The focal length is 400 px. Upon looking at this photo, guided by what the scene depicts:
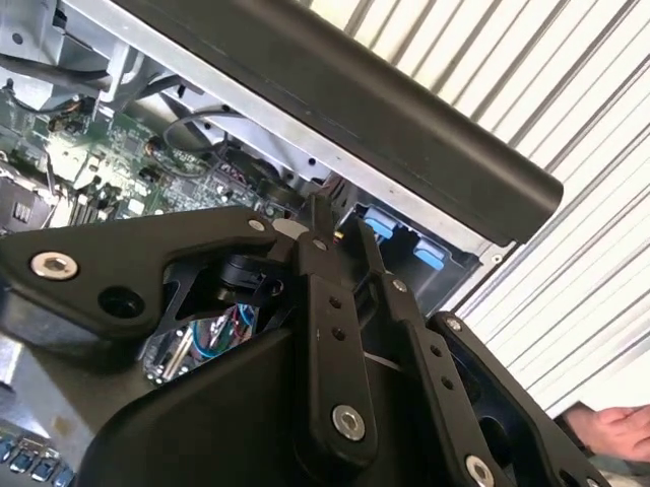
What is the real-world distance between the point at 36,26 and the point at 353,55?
20.0cm

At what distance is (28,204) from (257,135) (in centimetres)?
27.6

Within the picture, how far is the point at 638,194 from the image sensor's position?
1.076 ft

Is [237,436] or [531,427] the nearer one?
[237,436]

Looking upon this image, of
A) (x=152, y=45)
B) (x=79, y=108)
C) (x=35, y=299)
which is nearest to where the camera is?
(x=35, y=299)

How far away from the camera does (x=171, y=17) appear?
0.160 metres

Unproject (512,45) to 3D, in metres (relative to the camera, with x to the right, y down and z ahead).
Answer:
(0.137, -0.143, 0.289)

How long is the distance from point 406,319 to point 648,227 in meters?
0.346

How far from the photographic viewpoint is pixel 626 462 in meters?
0.700

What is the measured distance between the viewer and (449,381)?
0.086 metres

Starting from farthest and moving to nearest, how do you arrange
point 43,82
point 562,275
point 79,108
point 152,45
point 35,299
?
point 562,275
point 79,108
point 43,82
point 152,45
point 35,299

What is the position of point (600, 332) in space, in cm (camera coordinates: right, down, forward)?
(27.4, 9.0, 39.3)

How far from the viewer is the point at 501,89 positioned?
11.98 inches

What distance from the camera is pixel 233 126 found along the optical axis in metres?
0.248

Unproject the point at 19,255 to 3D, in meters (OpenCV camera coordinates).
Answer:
(-0.050, 0.002, 0.066)

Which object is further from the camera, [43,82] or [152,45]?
[43,82]

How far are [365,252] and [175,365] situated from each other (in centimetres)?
37.5

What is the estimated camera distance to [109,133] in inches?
13.55

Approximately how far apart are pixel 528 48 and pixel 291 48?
0.706 feet

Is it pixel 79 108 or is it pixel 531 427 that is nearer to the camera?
pixel 531 427

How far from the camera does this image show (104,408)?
0.062 m

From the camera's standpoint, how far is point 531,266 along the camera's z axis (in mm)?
371

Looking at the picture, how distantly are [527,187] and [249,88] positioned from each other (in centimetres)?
12.8
